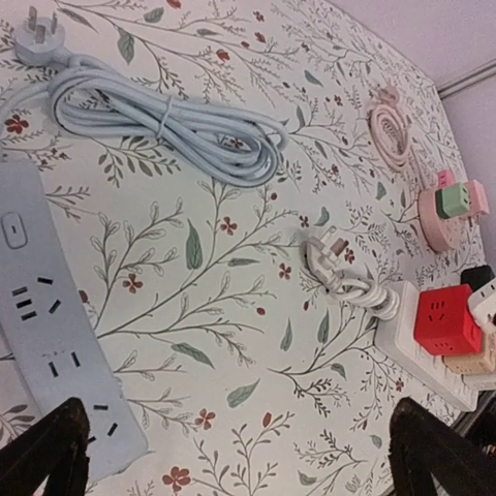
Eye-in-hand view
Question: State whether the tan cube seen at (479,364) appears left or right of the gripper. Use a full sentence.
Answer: Compared with the jaws, the tan cube seen at (479,364) is off to the right.

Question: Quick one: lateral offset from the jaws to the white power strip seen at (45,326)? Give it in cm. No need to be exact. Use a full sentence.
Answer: The side offset from the fingertips to the white power strip seen at (45,326) works out to 9 centimeters to the left.

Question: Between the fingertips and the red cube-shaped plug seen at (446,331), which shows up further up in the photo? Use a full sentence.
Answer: In the photo, the red cube-shaped plug seen at (446,331) appears further up.

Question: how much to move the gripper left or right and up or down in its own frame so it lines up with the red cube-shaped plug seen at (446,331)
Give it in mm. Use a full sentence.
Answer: Aligning the claw with the red cube-shaped plug seen at (446,331) in the end effector's frame takes 208 millimeters to the right and 122 millimeters down.

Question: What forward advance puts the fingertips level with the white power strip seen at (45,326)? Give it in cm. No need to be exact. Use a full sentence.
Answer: The remaining forward travel before the fingers are even with the white power strip seen at (45,326) is 6 centimeters.

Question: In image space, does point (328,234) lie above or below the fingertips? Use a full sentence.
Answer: In the picture, point (328,234) is above the fingertips.

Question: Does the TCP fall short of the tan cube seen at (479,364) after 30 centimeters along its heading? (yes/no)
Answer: No

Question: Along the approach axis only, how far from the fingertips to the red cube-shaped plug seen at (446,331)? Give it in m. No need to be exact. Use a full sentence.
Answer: The approach-axis offset between the TCP and the red cube-shaped plug seen at (446,331) is 0.18 meters.

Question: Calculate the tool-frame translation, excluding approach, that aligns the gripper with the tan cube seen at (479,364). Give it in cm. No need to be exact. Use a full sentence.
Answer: The in-plane displacement from the gripper axis to the tan cube seen at (479,364) amounts to 30 centimeters to the right and 20 centimeters down.

